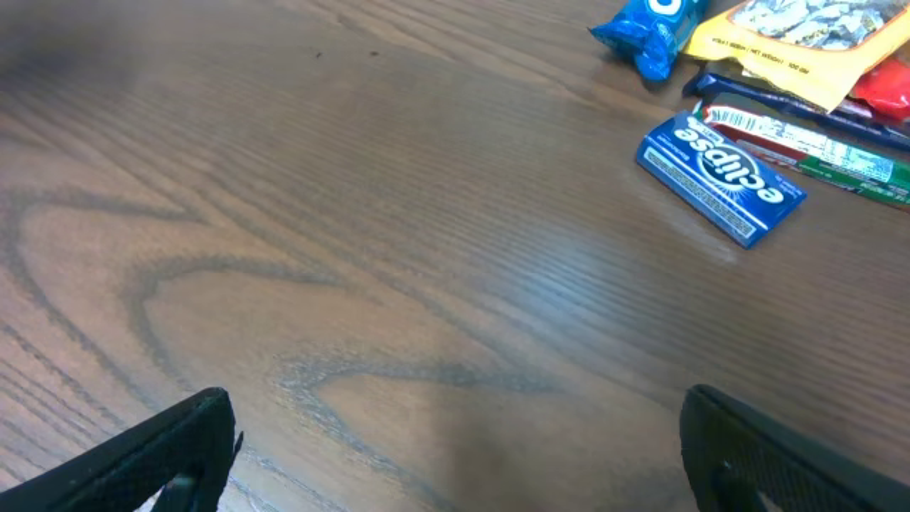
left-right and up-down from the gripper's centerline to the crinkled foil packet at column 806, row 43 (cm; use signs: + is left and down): -20.8, -7.2
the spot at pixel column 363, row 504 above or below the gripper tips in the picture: below
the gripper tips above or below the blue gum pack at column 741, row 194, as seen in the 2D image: below
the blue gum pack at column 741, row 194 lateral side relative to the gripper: right
